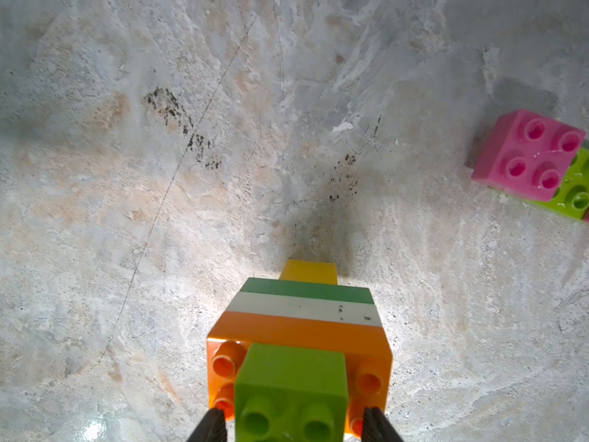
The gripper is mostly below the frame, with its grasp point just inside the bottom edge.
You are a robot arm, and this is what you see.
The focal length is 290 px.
**Question:** how far forward must the claw go to be level with the oblong lime brick at (583, 181)
[inches]
**Answer:** 3.8

**Question:** Operator check: the oblong lime brick at (583, 181) left or right of TCP?
**Answer:** right

**Question:** How far are the gripper fingertips from the small lime brick at (289, 402) (inches)?
**Answer:** 0.8

